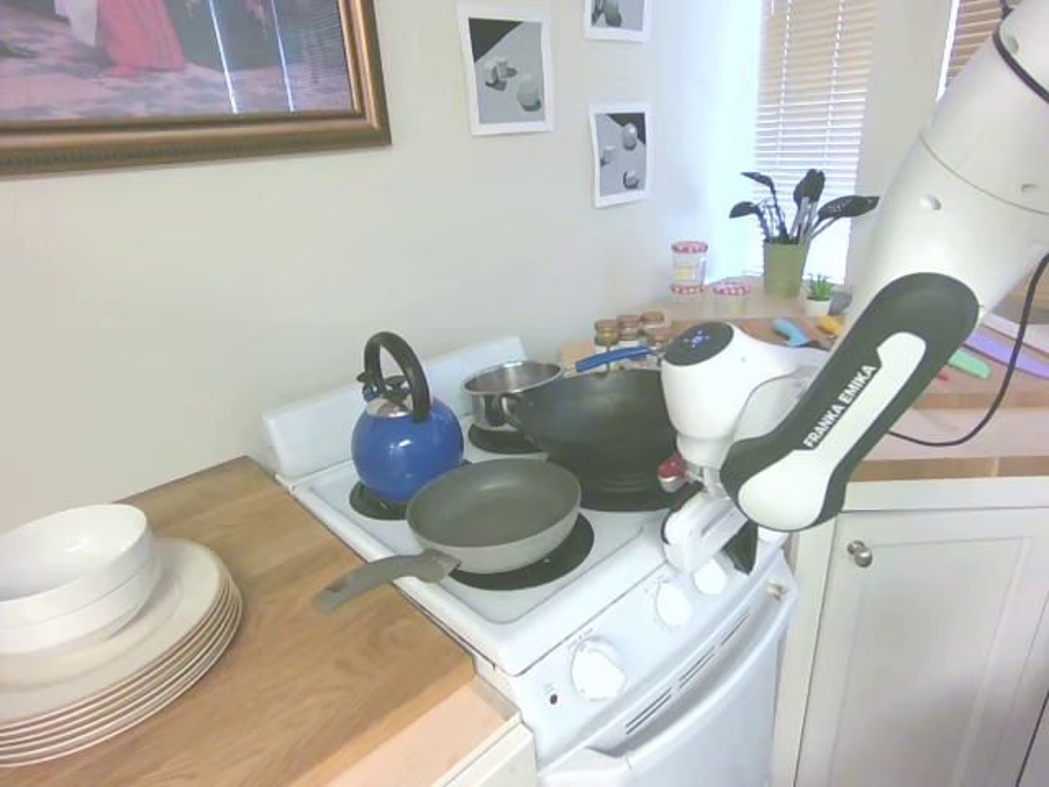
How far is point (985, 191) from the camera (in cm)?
37.9
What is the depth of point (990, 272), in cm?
39.7
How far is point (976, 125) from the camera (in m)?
0.372
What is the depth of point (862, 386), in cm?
44.5
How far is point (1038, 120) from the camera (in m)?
0.348
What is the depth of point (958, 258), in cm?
39.8
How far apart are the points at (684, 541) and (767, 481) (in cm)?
18.2
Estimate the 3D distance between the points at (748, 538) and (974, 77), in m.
0.525
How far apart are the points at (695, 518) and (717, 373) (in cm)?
17.4
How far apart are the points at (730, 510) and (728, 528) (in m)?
0.023
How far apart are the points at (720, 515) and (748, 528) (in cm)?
7.6
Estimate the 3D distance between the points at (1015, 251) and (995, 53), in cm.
11.4
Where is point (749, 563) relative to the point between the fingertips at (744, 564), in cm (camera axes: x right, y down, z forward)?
0.0, -0.7, -1.8
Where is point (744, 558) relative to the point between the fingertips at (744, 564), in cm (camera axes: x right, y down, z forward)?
-1.0, -1.6, -2.9
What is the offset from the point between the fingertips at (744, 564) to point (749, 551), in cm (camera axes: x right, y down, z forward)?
-0.3, -2.3, -2.7
